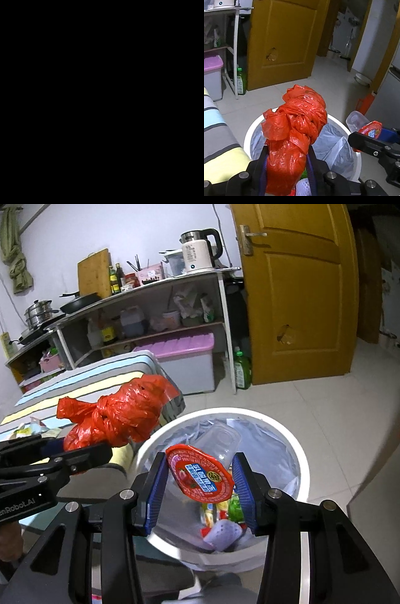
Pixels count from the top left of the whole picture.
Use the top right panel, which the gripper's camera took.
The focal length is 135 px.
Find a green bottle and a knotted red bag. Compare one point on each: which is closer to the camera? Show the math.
Green bottle: at (241, 80), depth ≈ 102.9 cm
Knotted red bag: at (292, 141), depth ≈ 10.2 cm
Compare the depths: 10.2 < 102.9
Closer to the camera: knotted red bag
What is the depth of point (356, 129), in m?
0.158
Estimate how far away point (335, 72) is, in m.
2.076
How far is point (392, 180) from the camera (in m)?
0.074
